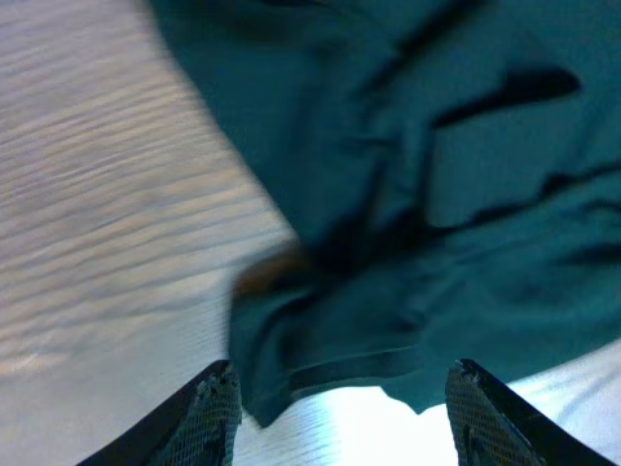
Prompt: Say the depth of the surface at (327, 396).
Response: Roughly 302 mm.

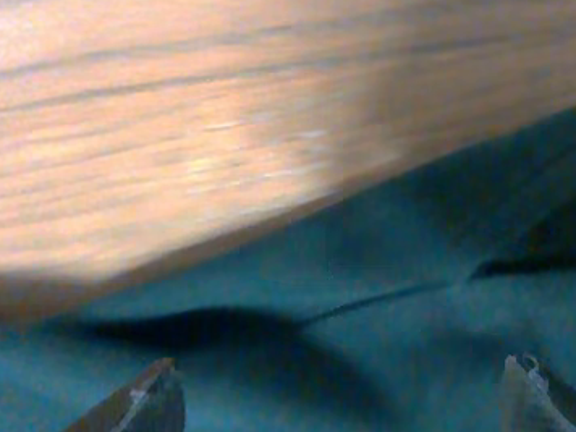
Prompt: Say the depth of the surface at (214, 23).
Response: Roughly 152 mm.

